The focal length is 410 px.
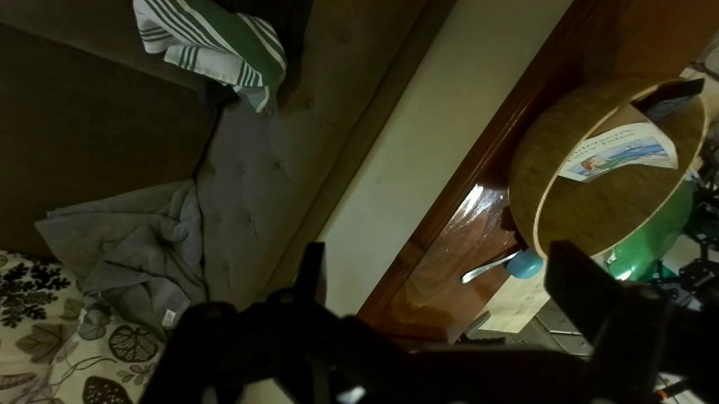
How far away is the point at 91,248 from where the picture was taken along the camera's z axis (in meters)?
1.042

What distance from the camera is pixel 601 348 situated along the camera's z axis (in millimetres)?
89

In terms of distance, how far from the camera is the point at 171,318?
1016 mm

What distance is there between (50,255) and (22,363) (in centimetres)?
26.7

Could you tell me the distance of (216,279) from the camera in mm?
1075

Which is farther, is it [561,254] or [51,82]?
[51,82]

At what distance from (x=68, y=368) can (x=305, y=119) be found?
74.0cm

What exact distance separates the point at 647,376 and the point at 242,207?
3.382 feet

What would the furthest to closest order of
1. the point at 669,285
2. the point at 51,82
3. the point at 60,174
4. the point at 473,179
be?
the point at 669,285
the point at 60,174
the point at 51,82
the point at 473,179

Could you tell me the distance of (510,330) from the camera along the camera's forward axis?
133.3cm

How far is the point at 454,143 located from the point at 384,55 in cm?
27.7

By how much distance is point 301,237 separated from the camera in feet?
3.433

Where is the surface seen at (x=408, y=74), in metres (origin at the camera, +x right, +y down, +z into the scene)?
(0.096, -0.275, 0.868)

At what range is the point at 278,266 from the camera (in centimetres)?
107.0

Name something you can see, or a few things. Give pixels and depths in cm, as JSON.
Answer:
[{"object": "thin white printed book", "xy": [620, 154], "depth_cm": 55.7}, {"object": "glossy red-brown wooden counter", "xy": [635, 34], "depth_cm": 57.5}, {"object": "round brown wooden bowl", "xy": [527, 168], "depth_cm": 52.0}]

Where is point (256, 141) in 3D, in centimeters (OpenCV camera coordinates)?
(-26.1, -15.8, 101.6)

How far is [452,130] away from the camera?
0.714 m

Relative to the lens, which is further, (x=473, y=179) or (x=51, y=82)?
(x=51, y=82)
